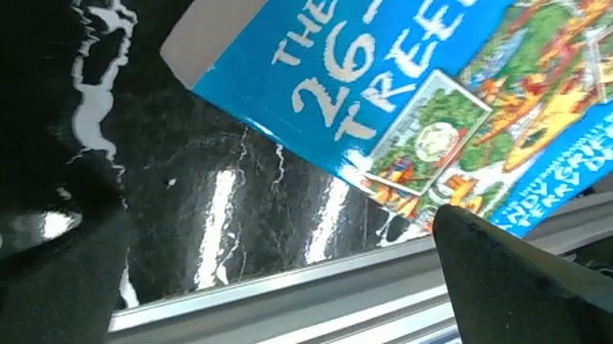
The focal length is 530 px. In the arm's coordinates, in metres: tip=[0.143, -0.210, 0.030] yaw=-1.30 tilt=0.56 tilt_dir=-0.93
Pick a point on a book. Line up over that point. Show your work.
Book: pixel (456, 11)
Spot straight below the gripper: (245, 166)
Offset right in the picture: about 0.052 m
Offset up in the picture: about 0.050 m
Picture right, in the arm's axes = (cos(yaw), sin(yaw)) = (cos(-1.30), sin(-1.30)) = (0.267, -0.964)
Picture up, in the arm's axes = (-sin(yaw), cos(yaw)) = (0.964, 0.267)
Move = offset right * picture right + offset up * picture up = 0.052 * (0.267, -0.964) + 0.050 * (0.964, 0.267) = (0.062, -0.037) m
New position = tip + move = (0.143, -0.210) + (0.062, -0.037) = (0.205, -0.247) m
Length of the move = sqrt(0.062^2 + (-0.037)^2) = 0.072 m
Already lined up (within 0.02 m)? 0.072 >= 0.02, so no
